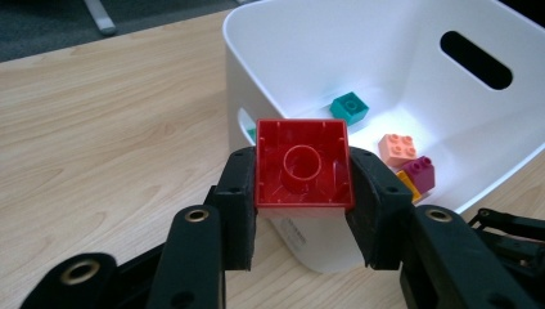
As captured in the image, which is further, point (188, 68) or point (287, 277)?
point (188, 68)

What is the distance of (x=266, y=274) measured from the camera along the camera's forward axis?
23.8cm

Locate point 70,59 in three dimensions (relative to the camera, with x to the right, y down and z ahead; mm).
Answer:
(-248, -117, 339)

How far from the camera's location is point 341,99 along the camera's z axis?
32.8cm

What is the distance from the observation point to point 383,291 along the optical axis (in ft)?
0.802

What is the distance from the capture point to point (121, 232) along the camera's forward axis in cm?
24.0

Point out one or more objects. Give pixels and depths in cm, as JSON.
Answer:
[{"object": "peach brick", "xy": [397, 147], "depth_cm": 30.1}]

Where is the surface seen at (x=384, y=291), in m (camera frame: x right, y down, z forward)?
(0.099, 0.120, 0.245)

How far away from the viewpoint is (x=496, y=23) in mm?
257

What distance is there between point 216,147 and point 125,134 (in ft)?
0.317

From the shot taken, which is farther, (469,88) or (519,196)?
(519,196)

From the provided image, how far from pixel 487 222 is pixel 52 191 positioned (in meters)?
0.382

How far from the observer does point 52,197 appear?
0.810ft

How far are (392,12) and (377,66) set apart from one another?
0.225ft

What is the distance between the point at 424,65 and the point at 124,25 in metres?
1.471

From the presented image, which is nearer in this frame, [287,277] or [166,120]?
[287,277]

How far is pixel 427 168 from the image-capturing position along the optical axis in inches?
11.05

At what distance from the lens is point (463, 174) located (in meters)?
0.308
